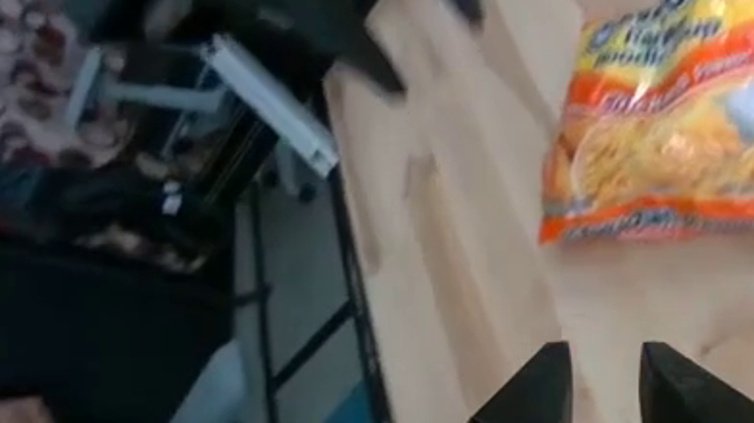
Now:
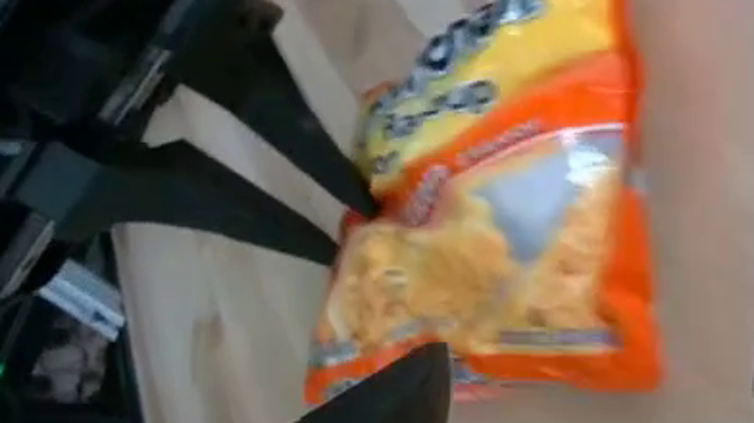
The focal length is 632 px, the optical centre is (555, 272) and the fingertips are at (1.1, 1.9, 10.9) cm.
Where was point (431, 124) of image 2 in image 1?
[672, 41]
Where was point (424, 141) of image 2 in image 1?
[666, 52]
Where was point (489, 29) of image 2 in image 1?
out of view
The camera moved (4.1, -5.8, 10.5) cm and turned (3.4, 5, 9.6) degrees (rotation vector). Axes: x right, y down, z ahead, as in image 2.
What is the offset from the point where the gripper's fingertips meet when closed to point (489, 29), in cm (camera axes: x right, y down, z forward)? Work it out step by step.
Match in image 1: out of view, so can't triangulate
Depth ≈ 17.6 cm
Right of the camera = (x − centre x) × depth / focal length = (489 − 555) × 17.6 / 632 = -1.8 cm
Down from the camera = (y − centre y) × depth / focal length = (29 − 272) × 17.6 / 632 = -6.8 cm
From the fingertips = (right, down, depth) − fingertips = (-1.8, -6.8, 17.6) − (1.1, 1.9, 10.9) = (-2.9, -8.7, 6.7) cm
Between the fingers? no
